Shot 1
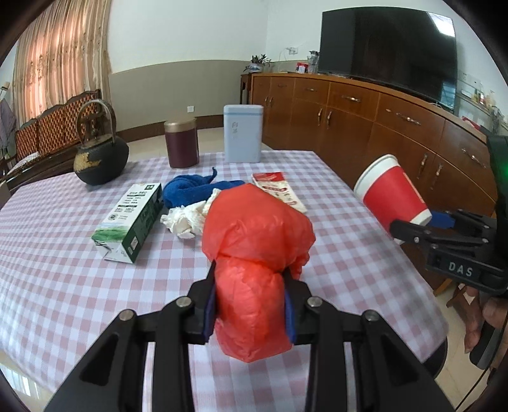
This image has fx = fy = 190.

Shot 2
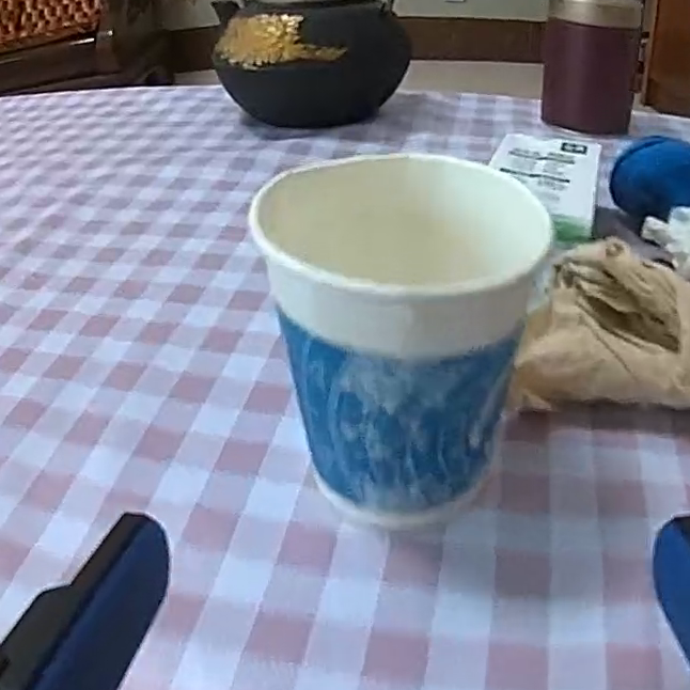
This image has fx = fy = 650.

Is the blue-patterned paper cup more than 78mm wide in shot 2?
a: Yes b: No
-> b
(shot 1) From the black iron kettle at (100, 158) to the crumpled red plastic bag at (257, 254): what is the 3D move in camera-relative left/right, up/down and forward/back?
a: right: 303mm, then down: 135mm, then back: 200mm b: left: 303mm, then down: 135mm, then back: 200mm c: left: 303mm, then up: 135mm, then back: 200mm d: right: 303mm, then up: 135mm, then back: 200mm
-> a
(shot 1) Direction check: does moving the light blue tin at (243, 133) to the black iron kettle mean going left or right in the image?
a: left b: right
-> a
